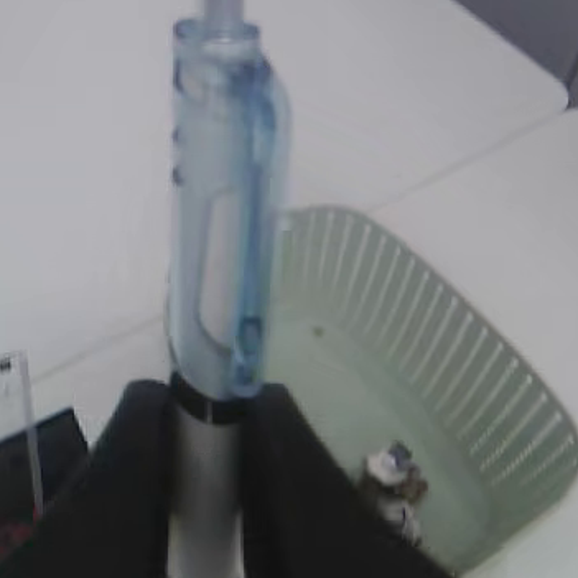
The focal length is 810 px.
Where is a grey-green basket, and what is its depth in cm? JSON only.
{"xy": [382, 354], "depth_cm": 52.4}
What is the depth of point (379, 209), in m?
0.618
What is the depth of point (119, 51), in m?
0.736
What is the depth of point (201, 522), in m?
0.120
